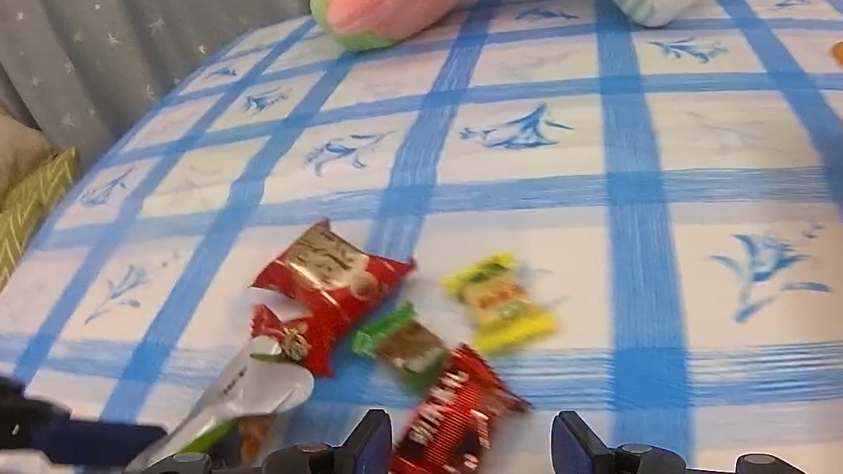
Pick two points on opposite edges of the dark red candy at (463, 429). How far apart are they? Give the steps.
Actual size ≈ 2.6 cm
Opposite edges: (419, 404), (490, 444)
Size in the image = √((490 − 419)² + (444 − 404)²) = 81 px
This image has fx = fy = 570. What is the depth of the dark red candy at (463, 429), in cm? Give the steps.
Distance = focal length × actual size ÷ size in the image = 570 × 2.6 ÷ 81 = 18.3 cm
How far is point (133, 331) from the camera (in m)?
0.273
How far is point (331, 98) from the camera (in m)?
0.415
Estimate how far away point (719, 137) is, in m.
0.279
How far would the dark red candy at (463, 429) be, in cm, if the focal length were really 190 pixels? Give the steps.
Distance = focal length × actual size ÷ size in the image = 190 × 2.6 ÷ 81 = 6.1 cm
